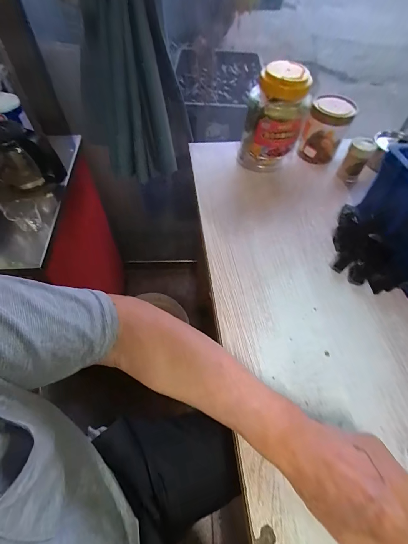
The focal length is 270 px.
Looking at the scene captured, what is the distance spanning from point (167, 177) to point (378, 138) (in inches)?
21.58

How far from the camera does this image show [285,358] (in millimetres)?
357

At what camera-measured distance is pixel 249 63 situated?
138.8 cm

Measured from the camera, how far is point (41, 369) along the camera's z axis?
0.754 feet

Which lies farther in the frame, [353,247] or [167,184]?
[167,184]

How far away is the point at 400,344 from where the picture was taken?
372mm

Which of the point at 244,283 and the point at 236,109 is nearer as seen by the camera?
the point at 244,283

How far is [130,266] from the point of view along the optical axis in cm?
124.5

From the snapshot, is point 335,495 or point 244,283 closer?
point 335,495

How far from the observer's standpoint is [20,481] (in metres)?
0.191

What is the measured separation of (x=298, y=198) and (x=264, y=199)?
74 mm

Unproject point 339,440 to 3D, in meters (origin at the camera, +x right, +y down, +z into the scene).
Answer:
(0.128, 0.159, 0.254)

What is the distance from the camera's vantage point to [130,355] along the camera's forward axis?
29.7 centimetres

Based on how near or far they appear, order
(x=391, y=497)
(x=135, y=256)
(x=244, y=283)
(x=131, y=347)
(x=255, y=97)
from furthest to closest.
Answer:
(x=135, y=256) → (x=255, y=97) → (x=244, y=283) → (x=131, y=347) → (x=391, y=497)

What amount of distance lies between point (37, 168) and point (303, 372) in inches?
24.23

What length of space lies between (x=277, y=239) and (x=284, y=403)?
0.275 m

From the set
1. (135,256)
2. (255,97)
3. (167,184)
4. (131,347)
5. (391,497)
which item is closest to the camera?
(391,497)

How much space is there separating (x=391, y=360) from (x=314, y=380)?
0.360ft

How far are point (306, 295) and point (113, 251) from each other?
3.127 feet

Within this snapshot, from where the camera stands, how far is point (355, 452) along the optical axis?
244 millimetres

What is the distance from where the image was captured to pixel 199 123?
1.079 metres

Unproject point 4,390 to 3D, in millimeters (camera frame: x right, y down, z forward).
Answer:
(-164, 97, 221)

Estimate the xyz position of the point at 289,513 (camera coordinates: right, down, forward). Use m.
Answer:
(0.085, 0.240, 0.268)
